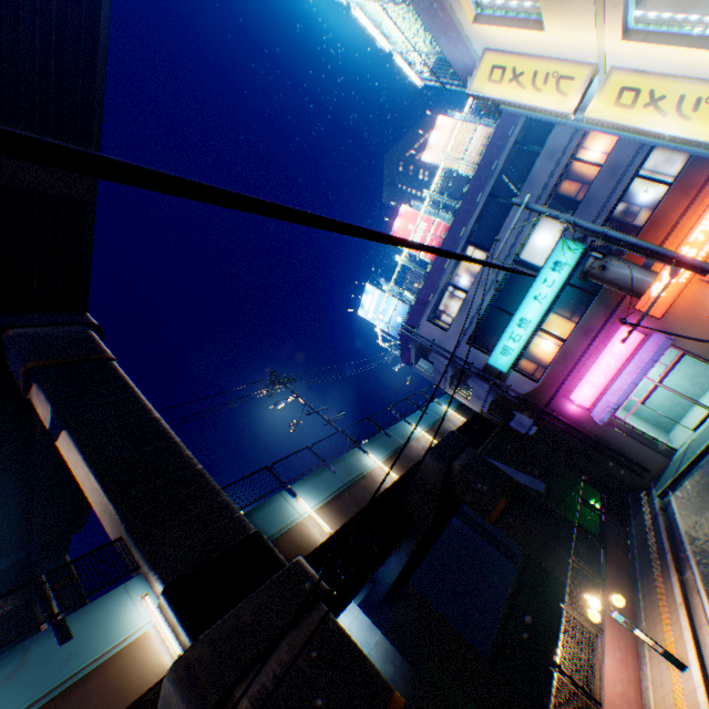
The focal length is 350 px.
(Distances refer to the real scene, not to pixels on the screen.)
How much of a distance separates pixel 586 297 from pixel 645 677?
15558mm

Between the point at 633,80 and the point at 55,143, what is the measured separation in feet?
32.7

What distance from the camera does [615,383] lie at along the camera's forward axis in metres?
18.1

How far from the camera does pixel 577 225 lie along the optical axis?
33.5 ft

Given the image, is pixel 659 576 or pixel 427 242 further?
pixel 427 242

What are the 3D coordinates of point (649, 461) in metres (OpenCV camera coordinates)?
(14.65, 5.31, 17.59)

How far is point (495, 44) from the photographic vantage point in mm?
7930

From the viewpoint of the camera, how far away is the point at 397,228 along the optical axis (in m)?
25.8

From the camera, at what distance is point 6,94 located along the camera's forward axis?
12.7m

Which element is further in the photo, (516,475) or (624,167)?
(516,475)

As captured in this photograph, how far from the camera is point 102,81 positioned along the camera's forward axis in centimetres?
1434

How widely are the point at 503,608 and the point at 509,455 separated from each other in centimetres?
2272

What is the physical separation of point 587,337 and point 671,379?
5668 mm

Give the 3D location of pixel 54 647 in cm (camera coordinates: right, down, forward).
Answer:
(-675, 660, 798)

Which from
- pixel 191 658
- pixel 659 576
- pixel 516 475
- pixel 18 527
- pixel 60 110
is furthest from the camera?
pixel 516 475

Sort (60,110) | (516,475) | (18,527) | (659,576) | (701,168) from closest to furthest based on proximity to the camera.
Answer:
(659,576)
(60,110)
(701,168)
(18,527)
(516,475)

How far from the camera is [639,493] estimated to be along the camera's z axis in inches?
707

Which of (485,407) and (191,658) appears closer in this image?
(191,658)

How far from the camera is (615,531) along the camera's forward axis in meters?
16.3

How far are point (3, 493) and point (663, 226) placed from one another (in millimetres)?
34645

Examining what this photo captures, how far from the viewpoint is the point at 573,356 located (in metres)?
18.9

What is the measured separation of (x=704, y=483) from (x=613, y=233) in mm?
11349

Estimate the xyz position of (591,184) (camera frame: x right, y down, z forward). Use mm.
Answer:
(11790, -8477, 17672)
